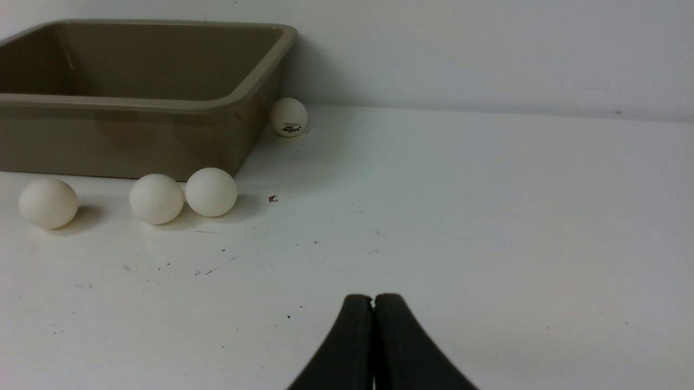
> Which is further off, the printed ball at (289, 117) or the bin at (136, 141)?
the printed ball
> Estimate the printed ball at (289, 117)'s real width, not how big it looks in the image.
4.0 centimetres
> From the camera, how far is the worktop at (488, 228)?
39.2 centimetres
> Straight-line distance, the lone ball at (48, 203) to the printed ball at (289, 117)?
22.9 centimetres
